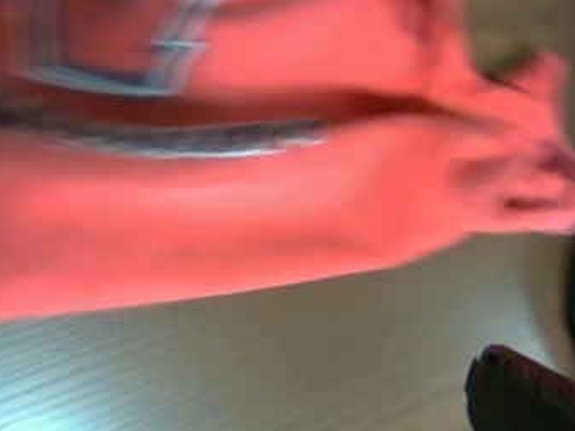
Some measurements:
### What forward advance puts the fingertips level with the fabric at pixel 109,94?
roughly 5.7 inches

### How much lateral travel brings the tool tip in line with the fabric at pixel 109,94?
left 1.6 inches

